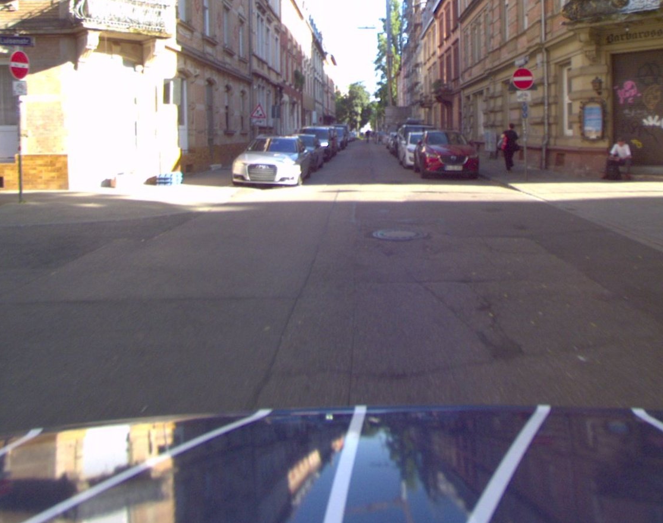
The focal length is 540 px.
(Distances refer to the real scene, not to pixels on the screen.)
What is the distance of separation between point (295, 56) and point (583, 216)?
37.4 m

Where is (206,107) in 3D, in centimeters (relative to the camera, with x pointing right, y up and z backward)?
(-448, 555, -1914)

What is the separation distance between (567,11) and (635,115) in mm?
3823

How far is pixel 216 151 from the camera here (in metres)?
20.9

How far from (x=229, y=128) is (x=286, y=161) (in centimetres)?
948

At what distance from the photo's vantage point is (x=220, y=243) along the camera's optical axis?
27.2 feet

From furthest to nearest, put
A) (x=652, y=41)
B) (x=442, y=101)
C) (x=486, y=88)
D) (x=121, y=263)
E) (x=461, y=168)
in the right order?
(x=442, y=101) → (x=486, y=88) → (x=461, y=168) → (x=652, y=41) → (x=121, y=263)

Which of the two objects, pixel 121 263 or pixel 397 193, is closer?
pixel 121 263

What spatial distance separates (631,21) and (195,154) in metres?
13.7

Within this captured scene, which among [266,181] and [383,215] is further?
[266,181]

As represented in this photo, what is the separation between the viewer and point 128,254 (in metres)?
7.74

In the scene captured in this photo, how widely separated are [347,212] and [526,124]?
13.0 m

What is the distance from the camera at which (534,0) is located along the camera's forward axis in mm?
16861

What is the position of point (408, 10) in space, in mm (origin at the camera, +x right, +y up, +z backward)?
(9958, 31551, -63362)

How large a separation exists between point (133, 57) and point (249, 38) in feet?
42.1

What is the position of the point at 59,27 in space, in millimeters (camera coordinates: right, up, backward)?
(-6726, 5768, -12826)

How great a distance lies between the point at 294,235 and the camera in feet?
28.0

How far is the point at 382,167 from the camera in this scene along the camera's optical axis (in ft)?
71.3

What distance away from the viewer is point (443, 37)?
39.6 meters

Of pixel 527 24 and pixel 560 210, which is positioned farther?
pixel 527 24

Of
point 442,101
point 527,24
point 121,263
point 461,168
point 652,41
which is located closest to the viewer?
point 121,263

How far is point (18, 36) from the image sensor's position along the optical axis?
12797 mm

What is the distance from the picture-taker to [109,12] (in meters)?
12.5
